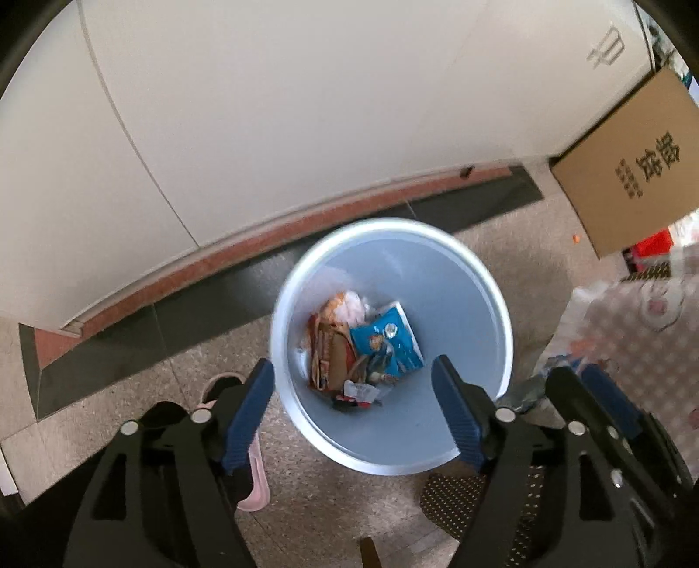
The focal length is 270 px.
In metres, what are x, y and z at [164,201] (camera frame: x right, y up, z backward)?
(-0.225, 0.110, -0.254)

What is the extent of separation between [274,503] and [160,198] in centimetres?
53.2

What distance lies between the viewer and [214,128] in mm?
206

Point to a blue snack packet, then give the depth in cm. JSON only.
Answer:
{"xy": [388, 343], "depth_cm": 39.9}

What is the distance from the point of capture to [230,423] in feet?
0.23

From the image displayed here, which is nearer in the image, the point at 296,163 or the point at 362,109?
the point at 362,109

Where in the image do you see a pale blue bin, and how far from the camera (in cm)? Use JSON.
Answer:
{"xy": [462, 306], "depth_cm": 31.2}

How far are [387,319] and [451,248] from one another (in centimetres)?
16.5

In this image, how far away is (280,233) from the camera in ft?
1.67

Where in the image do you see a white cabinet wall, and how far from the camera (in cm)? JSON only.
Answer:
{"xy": [305, 109], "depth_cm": 24.1}

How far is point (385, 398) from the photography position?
0.39 metres

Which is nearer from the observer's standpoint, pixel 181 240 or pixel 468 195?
pixel 181 240

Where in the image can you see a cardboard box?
(633, 166)

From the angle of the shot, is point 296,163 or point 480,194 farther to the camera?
point 480,194

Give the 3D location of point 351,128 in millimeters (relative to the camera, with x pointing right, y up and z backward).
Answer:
(1, 215, -307)

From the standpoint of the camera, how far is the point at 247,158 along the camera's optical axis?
0.27 meters

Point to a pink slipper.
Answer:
[218,385]

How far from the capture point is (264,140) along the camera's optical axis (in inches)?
10.24

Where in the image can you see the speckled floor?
[130,406]

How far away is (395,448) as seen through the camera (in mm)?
242

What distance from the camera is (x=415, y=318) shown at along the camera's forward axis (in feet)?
1.33

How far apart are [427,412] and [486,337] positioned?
0.386ft

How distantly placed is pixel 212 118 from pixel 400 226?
0.718 feet
